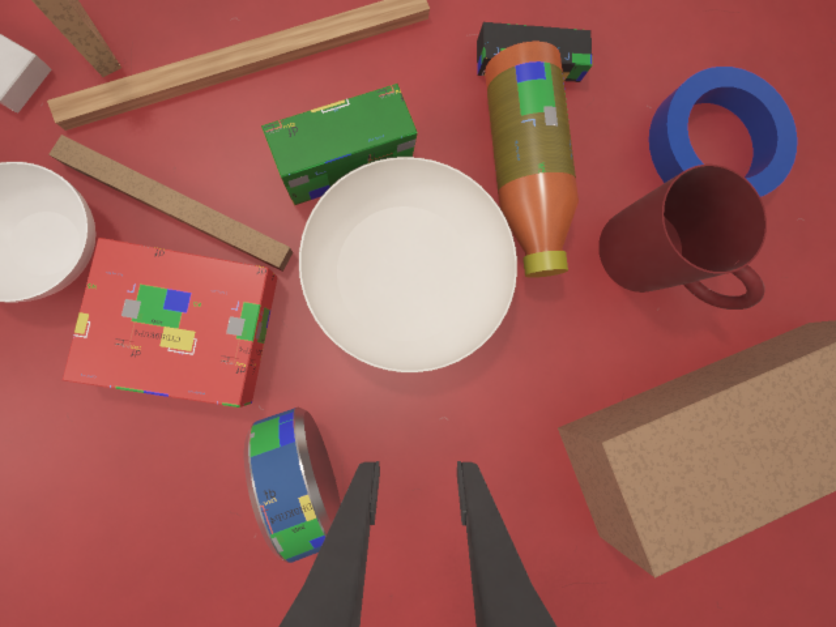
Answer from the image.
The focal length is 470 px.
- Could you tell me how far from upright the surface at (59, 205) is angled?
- roughly 56 degrees
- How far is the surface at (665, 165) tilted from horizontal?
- roughly 90 degrees
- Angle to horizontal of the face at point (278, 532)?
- roughly 21 degrees
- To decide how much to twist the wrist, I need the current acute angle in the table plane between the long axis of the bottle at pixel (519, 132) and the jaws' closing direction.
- roughly 85 degrees
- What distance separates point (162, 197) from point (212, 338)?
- roughly 11 centimeters
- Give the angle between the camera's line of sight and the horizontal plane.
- roughly 81 degrees
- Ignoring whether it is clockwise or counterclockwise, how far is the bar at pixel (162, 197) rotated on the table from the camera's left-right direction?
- roughly 26 degrees
